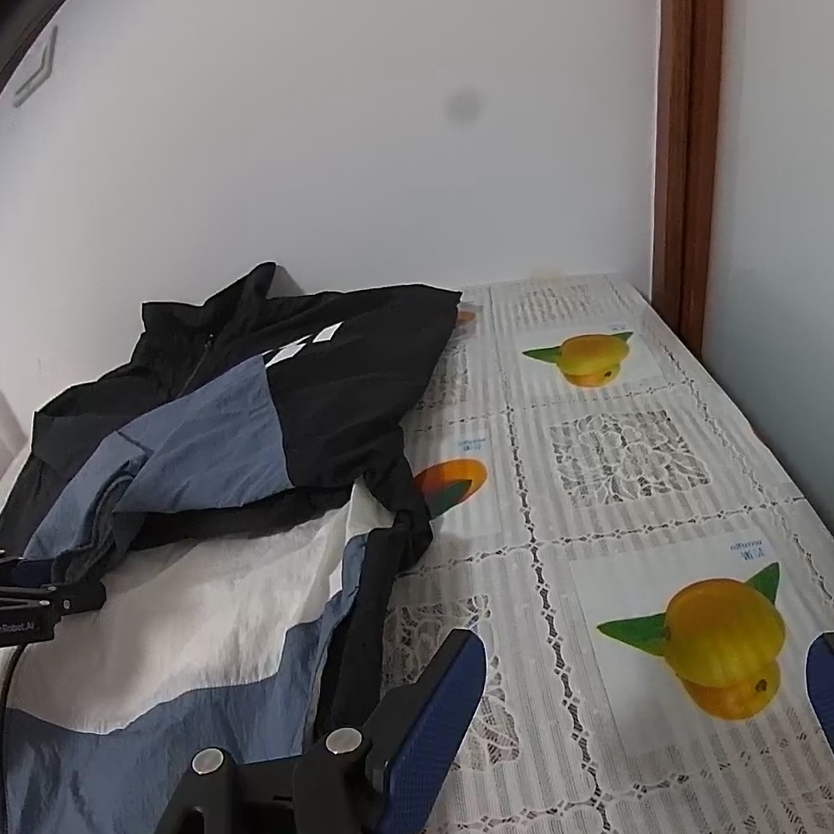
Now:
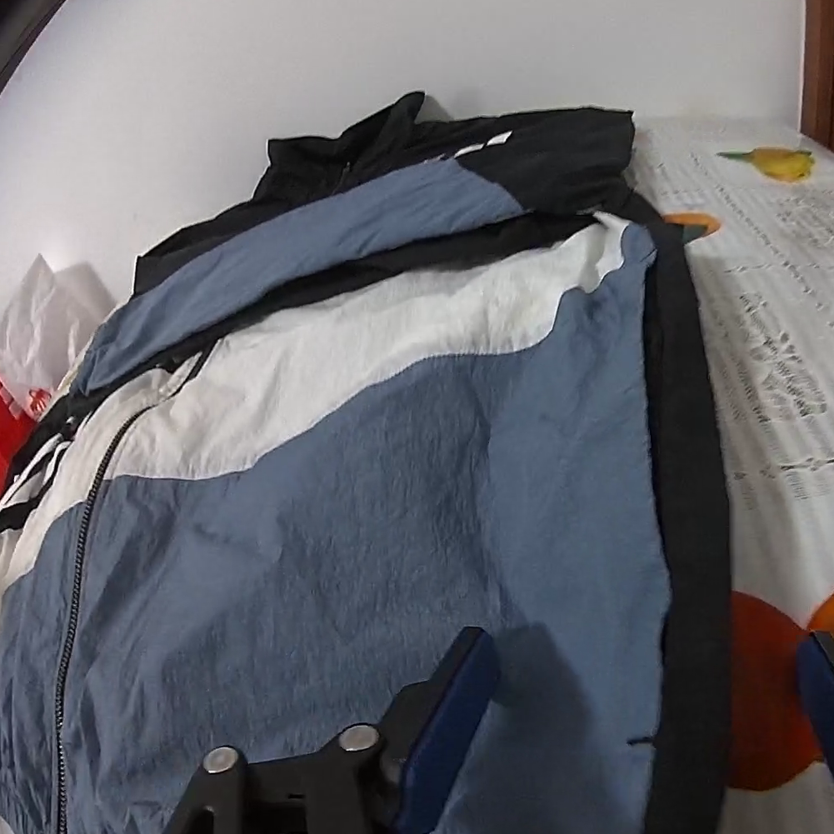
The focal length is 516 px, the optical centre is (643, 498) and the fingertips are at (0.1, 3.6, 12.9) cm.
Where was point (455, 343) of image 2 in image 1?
[211, 675]
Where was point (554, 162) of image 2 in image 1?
[342, 403]
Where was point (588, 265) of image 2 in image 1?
[321, 579]
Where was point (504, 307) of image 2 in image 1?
[252, 630]
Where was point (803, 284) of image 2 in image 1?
[539, 576]
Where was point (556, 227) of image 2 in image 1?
[323, 499]
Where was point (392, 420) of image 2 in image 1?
[171, 754]
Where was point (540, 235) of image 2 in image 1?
[309, 508]
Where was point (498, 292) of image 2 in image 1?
[250, 610]
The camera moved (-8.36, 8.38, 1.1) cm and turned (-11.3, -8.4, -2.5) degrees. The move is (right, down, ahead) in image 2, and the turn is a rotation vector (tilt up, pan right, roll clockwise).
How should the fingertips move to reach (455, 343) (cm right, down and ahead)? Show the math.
Match in image 1: (211, 675)
Lens distortion: too large to triangulate
Depth by eye ≈ 16.6 cm
Right of the camera ≈ -6.6 cm
Down from the camera ≈ -5.4 cm
Offset = (right, down, depth) - fingertips = (-6.6, -5.4, 16.6) - (0.1, 3.6, 12.9) = (-6.7, -9.0, 3.7) cm
Would closing now pinch that exact spot? no
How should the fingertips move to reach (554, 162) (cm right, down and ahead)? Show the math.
Match in image 1: (342, 403)
Lens distortion: too large to triangulate
Depth by eye ≈ 25.1 cm
Right of the camera ≈ -5.2 cm
Down from the camera ≈ -19.6 cm
Offset = (right, down, depth) - fingertips = (-5.2, -19.6, 25.1) - (0.1, 3.6, 12.9) = (-5.3, -23.2, 12.2) cm
Would closing now pinch that exact spot? no
